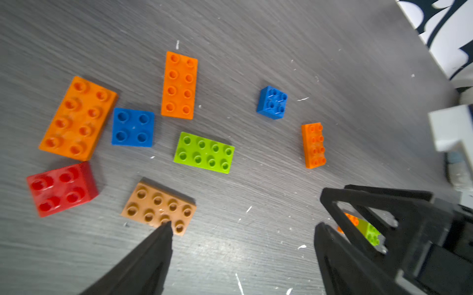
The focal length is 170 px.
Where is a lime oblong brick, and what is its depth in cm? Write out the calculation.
Position in the image: (202, 153)
Edge pixels: (177, 146), (232, 160)
Size in the image = sqrt((232 - 177)^2 + (160 - 146)^2) = 57 px
Physical size: about 6.3 cm
Depth = focal length * physical size / size in the image = 170 * 6.3 / 57 = 18.8 cm
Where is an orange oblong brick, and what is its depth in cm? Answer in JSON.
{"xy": [312, 138], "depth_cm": 25.0}
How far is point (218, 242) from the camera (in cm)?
20.0
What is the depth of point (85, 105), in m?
0.144
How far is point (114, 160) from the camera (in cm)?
16.1
